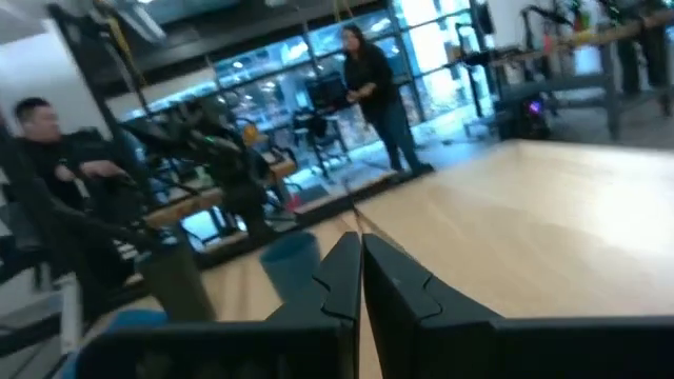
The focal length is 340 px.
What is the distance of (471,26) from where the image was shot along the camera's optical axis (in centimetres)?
437.8

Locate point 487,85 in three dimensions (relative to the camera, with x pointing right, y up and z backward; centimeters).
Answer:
(199.1, 135.2, -447.4)

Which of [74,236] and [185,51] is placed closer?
[74,236]

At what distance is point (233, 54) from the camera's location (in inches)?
178.11

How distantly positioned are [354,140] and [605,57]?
299.8 cm

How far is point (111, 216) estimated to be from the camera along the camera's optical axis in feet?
5.884

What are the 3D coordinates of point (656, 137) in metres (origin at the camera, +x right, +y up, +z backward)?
(2.497, 0.402, -2.642)

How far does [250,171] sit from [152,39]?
3908 mm

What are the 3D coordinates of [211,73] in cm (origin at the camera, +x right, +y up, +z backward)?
(-162.6, 152.9, -451.5)

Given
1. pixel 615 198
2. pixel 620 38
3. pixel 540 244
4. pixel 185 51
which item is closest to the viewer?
pixel 540 244

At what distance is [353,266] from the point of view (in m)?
0.080

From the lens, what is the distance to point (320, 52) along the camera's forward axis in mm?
4762

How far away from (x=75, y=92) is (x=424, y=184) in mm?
4257

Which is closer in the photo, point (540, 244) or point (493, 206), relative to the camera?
point (540, 244)

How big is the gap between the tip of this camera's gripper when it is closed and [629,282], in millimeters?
118

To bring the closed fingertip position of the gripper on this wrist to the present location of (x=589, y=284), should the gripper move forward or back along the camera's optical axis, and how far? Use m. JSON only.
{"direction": "forward", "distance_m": 0.039}

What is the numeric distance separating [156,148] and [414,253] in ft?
1.623

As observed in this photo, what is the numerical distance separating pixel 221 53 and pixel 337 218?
4406mm

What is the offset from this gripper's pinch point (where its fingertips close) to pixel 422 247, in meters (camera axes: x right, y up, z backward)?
(0.048, -0.020, -0.119)

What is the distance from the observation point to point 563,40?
3.075m

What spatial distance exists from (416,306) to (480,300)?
11.4cm

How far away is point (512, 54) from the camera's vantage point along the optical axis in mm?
3774

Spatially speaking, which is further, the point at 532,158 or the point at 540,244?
the point at 532,158

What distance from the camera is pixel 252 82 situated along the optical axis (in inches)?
182.86

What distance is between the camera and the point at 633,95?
310.6 cm

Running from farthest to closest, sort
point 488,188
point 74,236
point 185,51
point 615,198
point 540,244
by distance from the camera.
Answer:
1. point 185,51
2. point 74,236
3. point 488,188
4. point 615,198
5. point 540,244

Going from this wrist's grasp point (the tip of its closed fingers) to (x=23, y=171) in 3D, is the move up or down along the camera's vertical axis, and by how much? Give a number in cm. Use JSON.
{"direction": "up", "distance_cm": 5.1}
